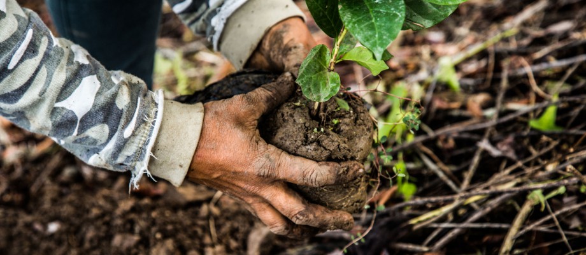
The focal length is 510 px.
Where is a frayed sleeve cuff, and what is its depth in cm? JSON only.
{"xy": [176, 141], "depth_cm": 47.7}
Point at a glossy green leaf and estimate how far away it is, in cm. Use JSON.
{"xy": [318, 76], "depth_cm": 45.8}
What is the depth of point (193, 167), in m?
0.49
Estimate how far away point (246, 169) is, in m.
0.48
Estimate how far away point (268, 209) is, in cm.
52.1
